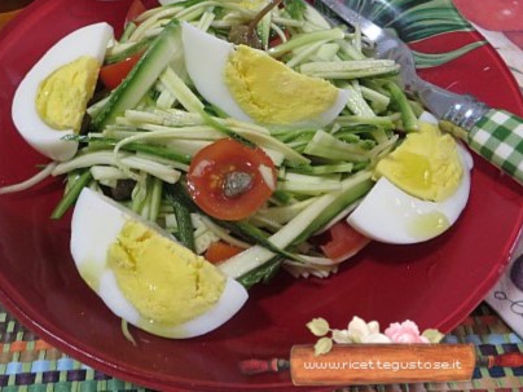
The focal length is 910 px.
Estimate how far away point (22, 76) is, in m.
0.306
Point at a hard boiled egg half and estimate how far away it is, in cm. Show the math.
Position in the image: (148, 272)
Opposite edges: (71, 219), (223, 322)
Size in pixels = √((223 - 71)² + (322 - 219)²) = 184 px
Actual size ≈ 5.1 cm
Distance = focal length · actual size / size in pixels = 910 · 5.1 / 184 = 25.2 cm
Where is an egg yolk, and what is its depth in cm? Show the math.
Position in the image: (163, 276)
Opposite edges: (113, 245), (212, 305)
Size in pixels = √((212 - 113)² + (305 - 245)²) = 116 px
Actual size ≈ 3.2 cm
Distance = focal length · actual size / size in pixels = 910 · 3.2 / 116 = 25.1 cm
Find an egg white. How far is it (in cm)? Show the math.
Position in the image: (93, 264)
Opposite edges: (71, 220), (214, 329)
Size in pixels = √((214 - 71)² + (329 - 220)²) = 180 px
Actual size ≈ 5.1 cm
Distance = focal length · actual size / size in pixels = 910 · 5.1 / 180 = 25.8 cm
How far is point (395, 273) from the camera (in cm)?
27.4
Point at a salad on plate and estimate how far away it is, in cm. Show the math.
Position in the image: (228, 150)
Opposite edges: (18, 131), (469, 158)
Size in pixels = √((469 - 18)² + (158 - 131)²) = 452 px
Actual size ≈ 14.0 cm
Distance = focal length · actual size / size in pixels = 910 · 14.0 / 452 = 28.2 cm
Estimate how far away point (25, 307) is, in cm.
24.7
